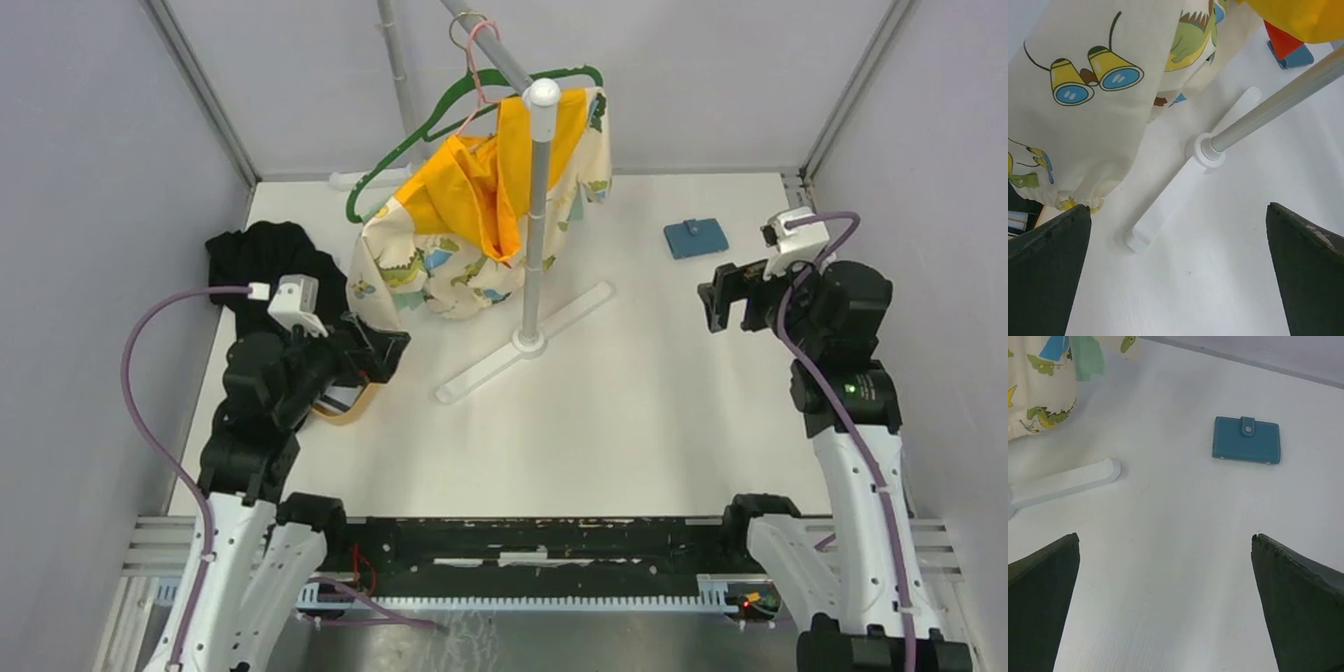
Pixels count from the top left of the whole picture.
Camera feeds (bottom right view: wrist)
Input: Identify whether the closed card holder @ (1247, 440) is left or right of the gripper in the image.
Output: Right, judging by the image.
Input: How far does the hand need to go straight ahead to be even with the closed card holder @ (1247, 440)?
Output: Around 0.30 m to go.
